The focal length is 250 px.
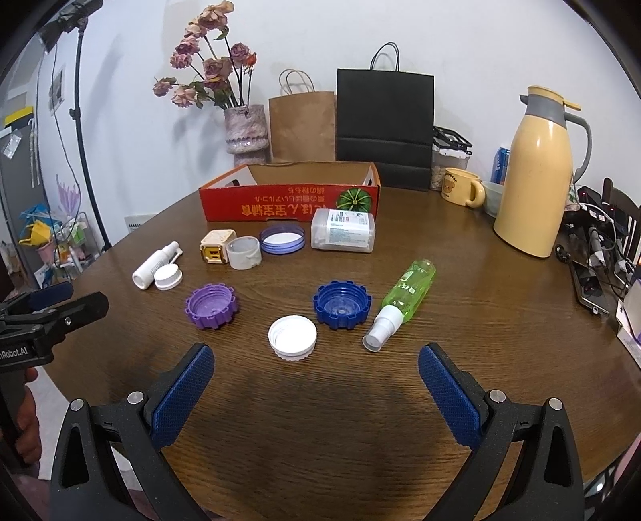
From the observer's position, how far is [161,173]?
2.814ft

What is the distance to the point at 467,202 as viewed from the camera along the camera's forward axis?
1.622 ft

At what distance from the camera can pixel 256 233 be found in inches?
15.60

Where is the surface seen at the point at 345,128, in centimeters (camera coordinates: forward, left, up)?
(55.6, -7.3, 36.9)

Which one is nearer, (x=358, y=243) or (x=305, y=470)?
(x=305, y=470)

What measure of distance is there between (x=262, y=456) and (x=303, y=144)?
2.317ft

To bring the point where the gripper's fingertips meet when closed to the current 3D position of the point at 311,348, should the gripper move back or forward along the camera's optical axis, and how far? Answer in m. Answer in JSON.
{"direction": "forward", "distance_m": 0.064}

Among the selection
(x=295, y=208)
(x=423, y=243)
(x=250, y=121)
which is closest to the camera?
(x=423, y=243)

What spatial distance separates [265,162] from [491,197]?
647 millimetres

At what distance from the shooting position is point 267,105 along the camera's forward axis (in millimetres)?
644

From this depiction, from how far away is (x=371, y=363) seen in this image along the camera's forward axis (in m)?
0.191

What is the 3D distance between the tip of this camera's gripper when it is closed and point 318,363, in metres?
0.075

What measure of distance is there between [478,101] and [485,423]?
0.825 metres

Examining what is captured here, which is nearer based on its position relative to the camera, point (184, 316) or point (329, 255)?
point (184, 316)

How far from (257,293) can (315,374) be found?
12.0 cm

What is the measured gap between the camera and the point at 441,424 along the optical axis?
138 mm

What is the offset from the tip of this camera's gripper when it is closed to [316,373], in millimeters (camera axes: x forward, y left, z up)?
(56, 1, -45)

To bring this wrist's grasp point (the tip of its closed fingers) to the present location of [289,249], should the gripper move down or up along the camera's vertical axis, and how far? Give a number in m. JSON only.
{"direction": "up", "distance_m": 0.066}

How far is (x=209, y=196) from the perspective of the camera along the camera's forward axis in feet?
1.354

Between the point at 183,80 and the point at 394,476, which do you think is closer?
the point at 394,476

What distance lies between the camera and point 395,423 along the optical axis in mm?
145

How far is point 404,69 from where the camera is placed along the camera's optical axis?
49.4 centimetres

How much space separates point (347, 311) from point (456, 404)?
0.560ft

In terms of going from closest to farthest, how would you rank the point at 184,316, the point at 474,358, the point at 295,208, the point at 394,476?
1. the point at 394,476
2. the point at 474,358
3. the point at 184,316
4. the point at 295,208

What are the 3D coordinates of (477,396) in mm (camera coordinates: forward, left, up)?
(63, -55, -43)

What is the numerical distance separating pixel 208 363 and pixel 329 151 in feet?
2.168

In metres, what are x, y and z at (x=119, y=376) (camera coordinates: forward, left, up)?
(0.166, 0.193, -0.103)
